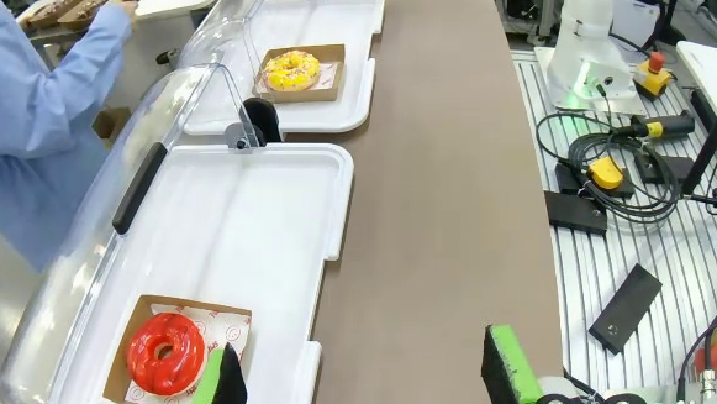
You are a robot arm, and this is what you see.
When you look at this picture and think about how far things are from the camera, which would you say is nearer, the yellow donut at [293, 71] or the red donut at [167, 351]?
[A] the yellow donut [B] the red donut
B

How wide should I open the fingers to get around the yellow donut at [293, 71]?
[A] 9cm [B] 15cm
A

